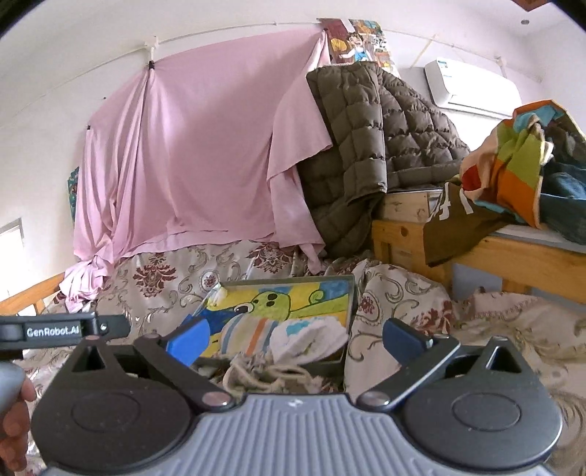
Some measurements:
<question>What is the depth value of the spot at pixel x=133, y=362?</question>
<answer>3in</answer>
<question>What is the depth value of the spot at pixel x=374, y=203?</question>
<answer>28in</answer>
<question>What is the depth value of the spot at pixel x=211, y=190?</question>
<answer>42in</answer>
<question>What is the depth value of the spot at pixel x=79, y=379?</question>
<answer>2in</answer>
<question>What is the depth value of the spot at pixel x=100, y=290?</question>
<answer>29in</answer>
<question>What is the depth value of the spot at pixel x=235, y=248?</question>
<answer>32in</answer>
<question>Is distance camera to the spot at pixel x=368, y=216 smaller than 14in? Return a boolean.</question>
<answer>false</answer>
